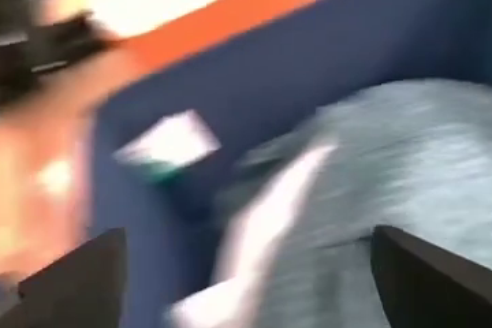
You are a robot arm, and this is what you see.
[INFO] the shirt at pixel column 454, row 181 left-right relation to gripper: Right.
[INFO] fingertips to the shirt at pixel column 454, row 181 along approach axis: 8 cm.
